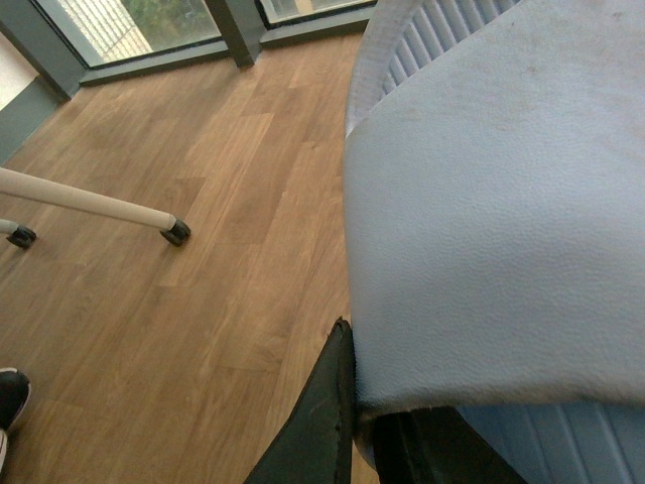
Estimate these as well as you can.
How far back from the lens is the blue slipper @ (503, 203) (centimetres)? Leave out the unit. 6.4
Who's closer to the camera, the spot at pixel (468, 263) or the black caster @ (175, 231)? spot at pixel (468, 263)
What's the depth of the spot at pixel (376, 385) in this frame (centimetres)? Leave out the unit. 7.0
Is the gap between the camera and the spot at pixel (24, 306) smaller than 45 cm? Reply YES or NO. NO
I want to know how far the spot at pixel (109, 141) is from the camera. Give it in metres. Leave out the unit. 1.220
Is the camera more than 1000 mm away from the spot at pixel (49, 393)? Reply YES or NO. NO
